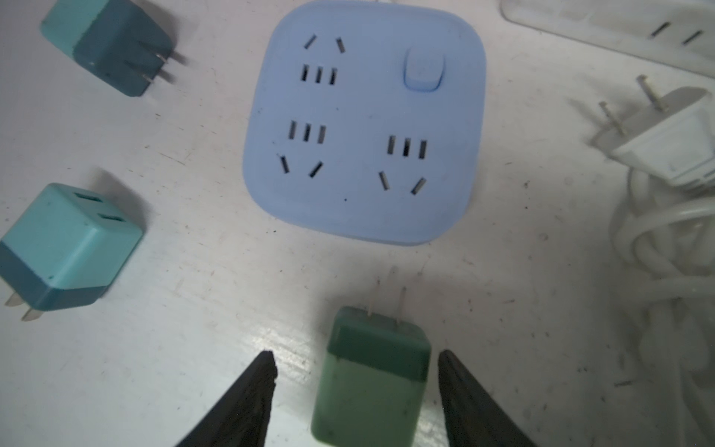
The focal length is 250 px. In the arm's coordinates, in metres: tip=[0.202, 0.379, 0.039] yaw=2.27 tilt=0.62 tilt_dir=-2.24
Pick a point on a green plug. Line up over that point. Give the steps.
Green plug: at (371, 379)
Where the gripper would land: (354, 360)
Offset right in the image ≈ 0.006 m
Offset up in the image ≈ -0.005 m
Image right, in the arm's axes = (cos(yaw), sin(yaw)) = (cos(2.27), sin(2.27)) = (-0.644, 0.765)
Image up, in the arm's axes = (-sin(yaw), cos(yaw)) = (-0.765, -0.644)
Move = offset right × image right + offset up × image up = 0.006 × (-0.644, 0.765) + (-0.005) × (-0.765, -0.644) = (0.000, 0.008) m
Target = tip + move = (0.202, 0.379) + (0.000, 0.008) = (0.202, 0.387) m
Length of the move = √(0.000² + 0.008²) = 0.008 m
Lined up already (within 0.02 m)? 0.008 < 0.02, so yes
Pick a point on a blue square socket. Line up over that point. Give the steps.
Blue square socket: at (363, 124)
Where the gripper would land: (354, 360)
Offset right in the image ≈ 0.004 m
Offset up in the image ≈ 0.088 m
Image right, in the arm's axes = (cos(yaw), sin(yaw)) = (cos(2.27), sin(2.27)) = (-0.644, 0.765)
Image up, in the arm's axes = (-sin(yaw), cos(yaw)) = (-0.765, -0.644)
Move = offset right × image right + offset up × image up = 0.004 × (-0.644, 0.765) + 0.088 × (-0.765, -0.644) = (-0.070, -0.054) m
Target = tip + move = (0.202, 0.379) + (-0.070, -0.054) = (0.132, 0.325) m
Length of the move = √((-0.070)² + (-0.054)²) = 0.088 m
Lined up already (within 0.02 m)? 0.088 ≥ 0.02, so no
